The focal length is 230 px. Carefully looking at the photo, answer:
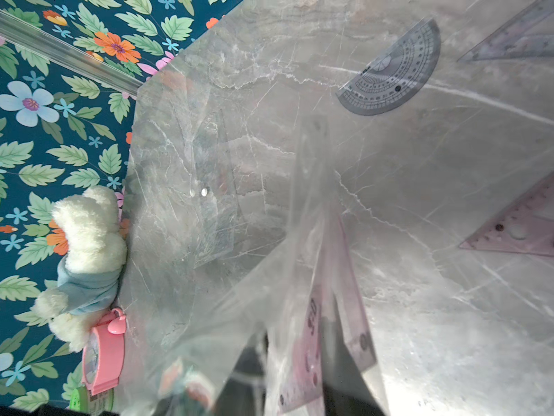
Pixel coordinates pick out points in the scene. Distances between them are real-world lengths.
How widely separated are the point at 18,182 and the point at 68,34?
1.040 feet

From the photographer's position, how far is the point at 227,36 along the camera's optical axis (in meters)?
0.397

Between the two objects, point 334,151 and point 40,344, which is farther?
point 40,344

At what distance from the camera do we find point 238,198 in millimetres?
328

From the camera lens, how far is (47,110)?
55.5cm

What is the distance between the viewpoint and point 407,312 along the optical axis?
18.3 centimetres

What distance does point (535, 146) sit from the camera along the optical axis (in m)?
0.145

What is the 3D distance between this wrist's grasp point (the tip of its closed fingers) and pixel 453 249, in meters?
0.147

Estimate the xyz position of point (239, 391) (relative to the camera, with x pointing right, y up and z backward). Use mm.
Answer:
(-10, -45, -63)

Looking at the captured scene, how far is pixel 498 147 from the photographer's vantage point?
6.20 inches

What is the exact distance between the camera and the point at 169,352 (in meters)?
0.393

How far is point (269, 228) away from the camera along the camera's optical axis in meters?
0.285

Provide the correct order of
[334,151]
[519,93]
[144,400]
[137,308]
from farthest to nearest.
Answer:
[137,308], [144,400], [334,151], [519,93]

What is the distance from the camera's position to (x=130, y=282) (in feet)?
1.705

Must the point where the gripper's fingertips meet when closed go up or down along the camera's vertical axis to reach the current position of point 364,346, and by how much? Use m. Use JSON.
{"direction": "down", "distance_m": 0.063}

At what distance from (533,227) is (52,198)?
2.632ft

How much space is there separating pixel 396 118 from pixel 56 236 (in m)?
0.726

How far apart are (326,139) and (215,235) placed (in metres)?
0.207

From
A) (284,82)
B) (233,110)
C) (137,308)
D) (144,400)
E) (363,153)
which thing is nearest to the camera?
(363,153)

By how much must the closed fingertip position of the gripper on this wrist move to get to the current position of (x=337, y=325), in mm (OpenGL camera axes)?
(51, -51, -117)

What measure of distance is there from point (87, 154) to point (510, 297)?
80.6 centimetres

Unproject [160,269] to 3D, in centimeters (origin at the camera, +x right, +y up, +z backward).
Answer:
(-21.6, -10.6, -44.5)

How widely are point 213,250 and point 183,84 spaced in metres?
0.333

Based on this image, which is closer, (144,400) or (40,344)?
(144,400)

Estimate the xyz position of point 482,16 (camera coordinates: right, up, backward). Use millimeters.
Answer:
(161, 141, -171)

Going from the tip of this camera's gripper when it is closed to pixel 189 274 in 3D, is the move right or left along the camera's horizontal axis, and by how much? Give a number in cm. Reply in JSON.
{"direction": "left", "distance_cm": 14.5}

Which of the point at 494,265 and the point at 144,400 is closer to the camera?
the point at 494,265
